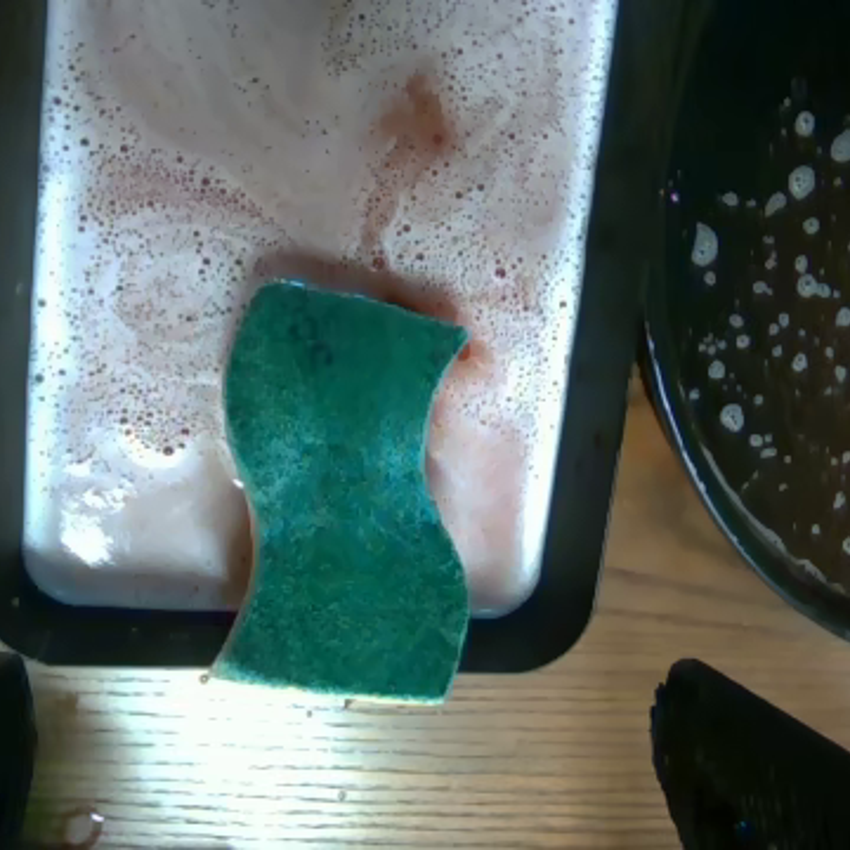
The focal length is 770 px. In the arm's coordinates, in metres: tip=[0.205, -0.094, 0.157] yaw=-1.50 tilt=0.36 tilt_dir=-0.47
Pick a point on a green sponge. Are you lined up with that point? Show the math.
Green sponge: at (345, 494)
Spot straight below the gripper: (256, 473)
Error right in the picture ≈ 0.026 m
Error up in the picture ≈ -0.006 m
Picture right, in the arm's axes = (cos(yaw), sin(yaw)) = (cos(-1.50), sin(-1.50)) = (0.071, -0.997)
Picture up, in the arm's axes = (-sin(yaw), cos(yaw)) = (0.997, 0.071)
Move = error right × picture right + error up × picture up = 0.026 × (0.071, -0.997) + (-0.006) × (0.997, 0.071) = (-0.004, -0.026) m
New position = tip + move = (0.205, -0.094) + (-0.004, -0.026) = (0.201, -0.120) m
Length of the move = √((-0.004)² + (-0.026)²) = 0.026 m
Lined up (within 0.02 m)? 0.026 ≥ 0.02, so no
